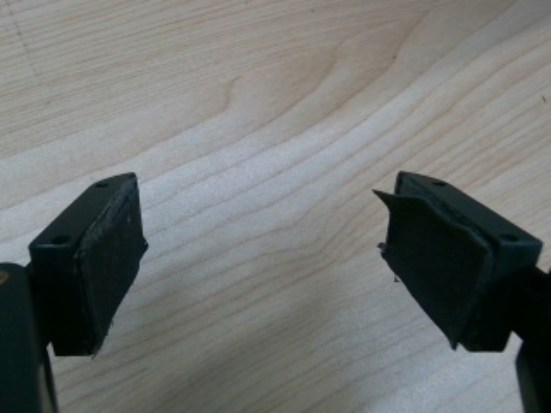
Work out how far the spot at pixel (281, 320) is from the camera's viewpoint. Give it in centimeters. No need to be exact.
~12cm
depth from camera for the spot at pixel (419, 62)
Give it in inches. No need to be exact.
~7in
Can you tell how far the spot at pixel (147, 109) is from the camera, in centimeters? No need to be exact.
~14cm
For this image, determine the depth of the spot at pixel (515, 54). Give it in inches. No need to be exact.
~7in
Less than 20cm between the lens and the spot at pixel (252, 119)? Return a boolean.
True
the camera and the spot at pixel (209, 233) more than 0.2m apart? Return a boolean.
False
